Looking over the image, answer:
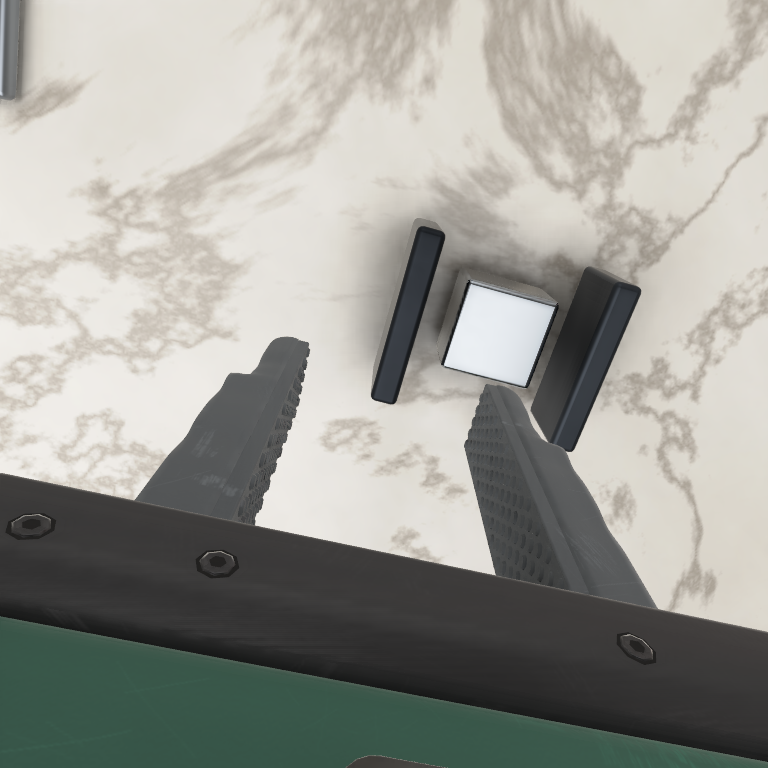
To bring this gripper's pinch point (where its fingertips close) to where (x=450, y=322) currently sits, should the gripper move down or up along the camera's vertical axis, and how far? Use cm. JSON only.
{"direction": "up", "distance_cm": 3.7}

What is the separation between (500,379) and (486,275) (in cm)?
5.8

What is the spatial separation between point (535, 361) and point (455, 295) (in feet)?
0.185

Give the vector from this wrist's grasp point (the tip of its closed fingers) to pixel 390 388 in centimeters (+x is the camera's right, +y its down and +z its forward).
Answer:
(0.2, -0.2, 10.9)

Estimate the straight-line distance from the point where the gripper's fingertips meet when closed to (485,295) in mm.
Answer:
132

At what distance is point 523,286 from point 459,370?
0.195 ft

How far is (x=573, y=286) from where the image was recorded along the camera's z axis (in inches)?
13.20

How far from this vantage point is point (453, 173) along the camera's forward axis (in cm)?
31.5

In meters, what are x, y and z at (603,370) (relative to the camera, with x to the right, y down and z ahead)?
(0.108, -0.007, 0.286)

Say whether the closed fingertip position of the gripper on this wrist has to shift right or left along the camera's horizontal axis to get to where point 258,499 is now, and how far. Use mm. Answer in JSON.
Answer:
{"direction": "left", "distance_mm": 28}

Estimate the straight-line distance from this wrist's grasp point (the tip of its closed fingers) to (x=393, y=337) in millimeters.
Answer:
103

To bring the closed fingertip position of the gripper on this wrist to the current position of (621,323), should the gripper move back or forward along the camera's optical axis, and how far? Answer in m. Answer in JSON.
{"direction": "forward", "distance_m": 0.092}

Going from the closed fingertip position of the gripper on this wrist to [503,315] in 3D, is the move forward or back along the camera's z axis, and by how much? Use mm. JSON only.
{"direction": "forward", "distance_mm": 115}

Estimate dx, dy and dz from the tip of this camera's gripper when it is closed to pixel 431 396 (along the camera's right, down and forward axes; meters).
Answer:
(0.028, 0.004, 0.174)

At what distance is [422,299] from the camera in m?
0.278

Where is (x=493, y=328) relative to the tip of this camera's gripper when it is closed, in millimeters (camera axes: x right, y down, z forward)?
(55, -33, 118)

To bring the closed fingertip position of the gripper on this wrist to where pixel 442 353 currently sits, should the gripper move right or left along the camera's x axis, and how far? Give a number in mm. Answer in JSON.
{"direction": "right", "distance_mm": 30}

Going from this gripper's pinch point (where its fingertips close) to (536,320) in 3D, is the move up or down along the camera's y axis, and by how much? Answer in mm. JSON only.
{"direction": "up", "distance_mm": 37}

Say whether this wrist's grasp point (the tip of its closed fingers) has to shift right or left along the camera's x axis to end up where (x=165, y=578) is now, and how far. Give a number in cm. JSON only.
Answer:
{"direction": "left", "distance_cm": 2.5}

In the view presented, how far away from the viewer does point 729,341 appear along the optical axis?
0.345m
